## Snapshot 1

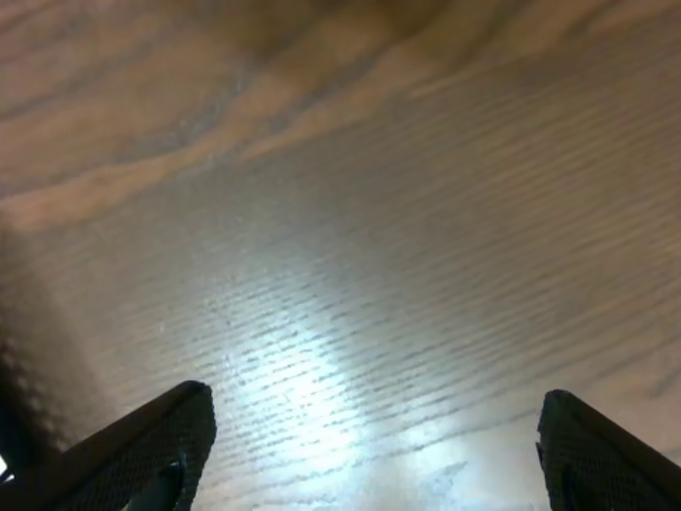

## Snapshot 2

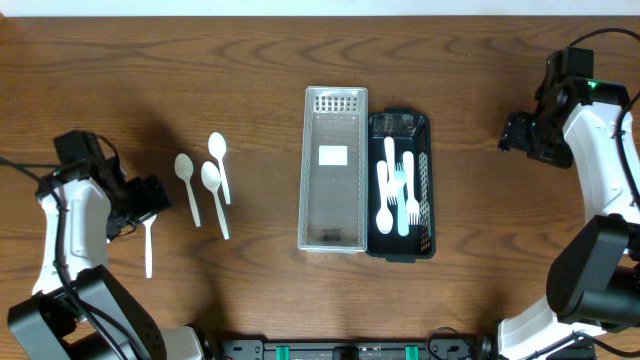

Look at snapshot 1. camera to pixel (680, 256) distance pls approx. 20.0 cm
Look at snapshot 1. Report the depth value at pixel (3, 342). approx. 22.2 cm
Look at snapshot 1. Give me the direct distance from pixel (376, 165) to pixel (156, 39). approx. 9.9 cm
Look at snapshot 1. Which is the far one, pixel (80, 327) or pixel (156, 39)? pixel (80, 327)
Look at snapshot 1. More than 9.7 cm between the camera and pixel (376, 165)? yes
